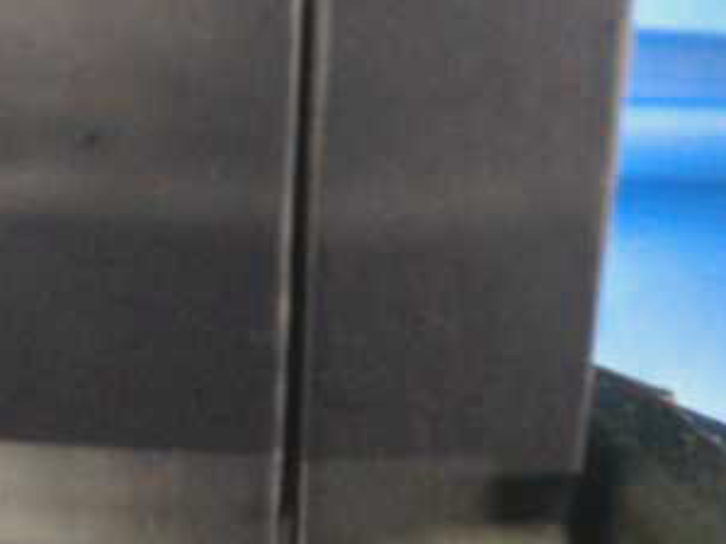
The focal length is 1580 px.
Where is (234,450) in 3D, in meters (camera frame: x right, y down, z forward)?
(-0.009, 0.013, 0.113)

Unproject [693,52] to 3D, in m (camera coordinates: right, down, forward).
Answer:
(0.072, -0.048, 0.354)

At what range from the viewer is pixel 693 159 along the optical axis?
0.36m

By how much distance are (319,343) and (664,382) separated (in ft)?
0.90

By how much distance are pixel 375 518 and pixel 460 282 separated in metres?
0.02

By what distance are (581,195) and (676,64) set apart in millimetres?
254

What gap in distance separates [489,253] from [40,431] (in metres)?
0.03

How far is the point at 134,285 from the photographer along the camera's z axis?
108 mm

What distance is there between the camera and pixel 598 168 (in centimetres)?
10.9

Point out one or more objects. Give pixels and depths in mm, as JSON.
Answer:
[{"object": "box", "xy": [239, 268], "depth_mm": 108}]

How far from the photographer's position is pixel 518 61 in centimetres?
10.6

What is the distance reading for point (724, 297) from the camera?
368 mm

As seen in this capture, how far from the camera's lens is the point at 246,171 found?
0.347 ft

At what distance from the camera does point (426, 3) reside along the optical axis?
104mm

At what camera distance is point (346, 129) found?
0.11m
